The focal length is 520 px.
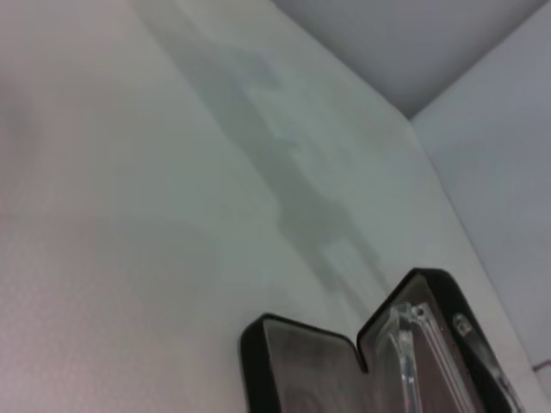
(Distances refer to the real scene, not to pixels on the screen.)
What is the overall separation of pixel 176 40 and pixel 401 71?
1.323 ft

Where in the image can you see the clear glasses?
[415,345]

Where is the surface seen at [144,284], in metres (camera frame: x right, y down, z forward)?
(-0.058, 0.032, 0.220)

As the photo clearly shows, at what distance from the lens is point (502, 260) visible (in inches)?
21.37

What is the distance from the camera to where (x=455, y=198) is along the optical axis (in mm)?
618

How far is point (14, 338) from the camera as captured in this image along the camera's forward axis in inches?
6.61

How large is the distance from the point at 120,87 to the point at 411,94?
0.520m

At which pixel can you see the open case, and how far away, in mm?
(297, 353), 246 mm

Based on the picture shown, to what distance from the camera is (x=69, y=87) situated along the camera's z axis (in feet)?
0.884

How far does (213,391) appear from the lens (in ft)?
0.693

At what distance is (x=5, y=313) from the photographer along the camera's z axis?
17.1 cm

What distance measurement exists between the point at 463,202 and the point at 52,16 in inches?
18.52

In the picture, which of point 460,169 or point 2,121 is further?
point 460,169

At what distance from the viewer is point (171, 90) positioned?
1.122ft

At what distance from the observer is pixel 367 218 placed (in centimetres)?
43.3

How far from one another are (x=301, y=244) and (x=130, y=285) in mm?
141

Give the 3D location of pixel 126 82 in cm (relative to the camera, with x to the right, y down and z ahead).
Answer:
(-9.2, -7.5, 31.0)

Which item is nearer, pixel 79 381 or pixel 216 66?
pixel 79 381

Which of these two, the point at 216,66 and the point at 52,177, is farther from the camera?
the point at 216,66
